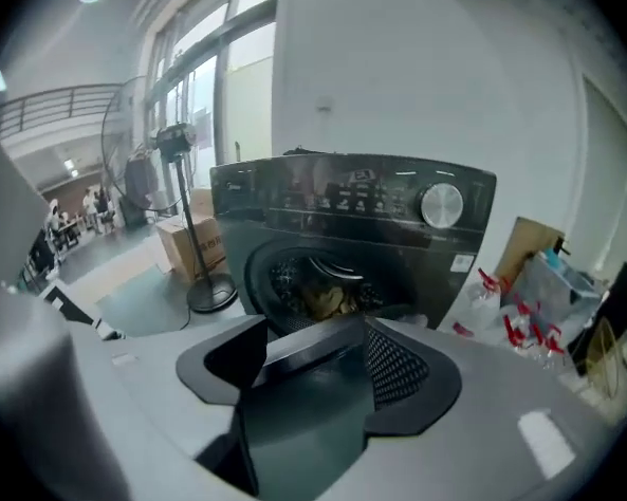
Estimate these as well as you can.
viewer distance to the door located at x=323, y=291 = 72.0 centimeters
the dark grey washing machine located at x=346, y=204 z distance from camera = 23.5 centimeters
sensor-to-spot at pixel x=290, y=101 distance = 77.3 centimeters
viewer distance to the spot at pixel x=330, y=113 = 74.3 centimeters
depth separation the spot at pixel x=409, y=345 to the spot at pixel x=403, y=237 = 16.0 centimeters
